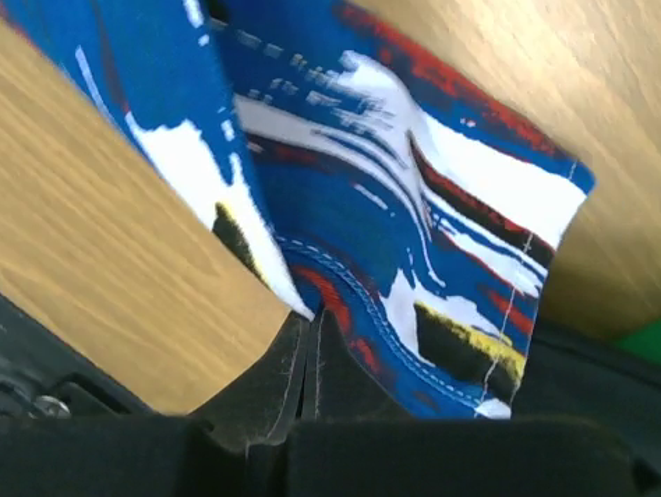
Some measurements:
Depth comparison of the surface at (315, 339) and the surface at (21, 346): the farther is the surface at (21, 346).
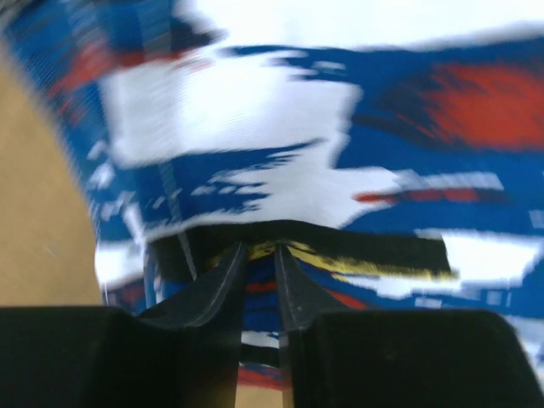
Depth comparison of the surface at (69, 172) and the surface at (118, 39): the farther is the surface at (69, 172).
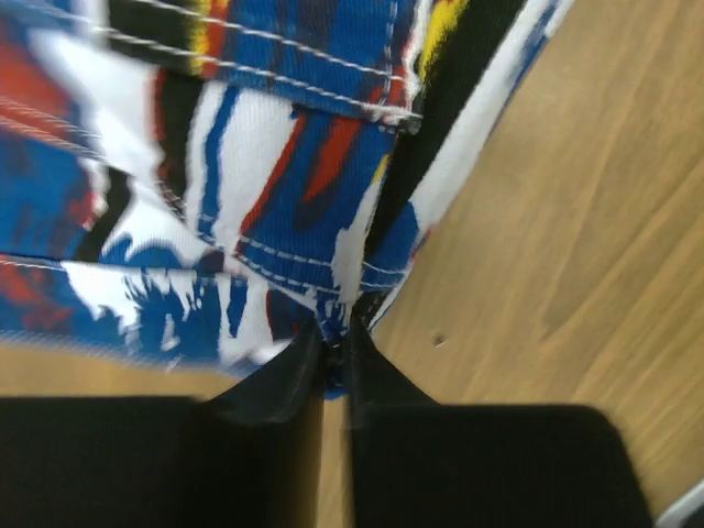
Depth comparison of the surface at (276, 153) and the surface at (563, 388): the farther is the surface at (563, 388).
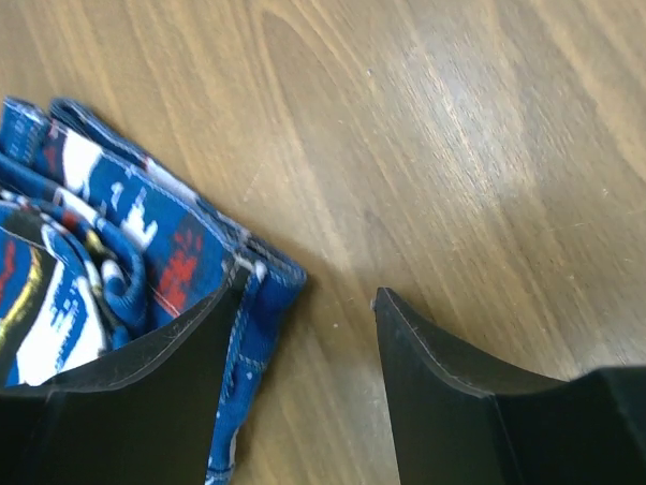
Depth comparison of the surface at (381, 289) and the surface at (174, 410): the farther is the surface at (381, 289).
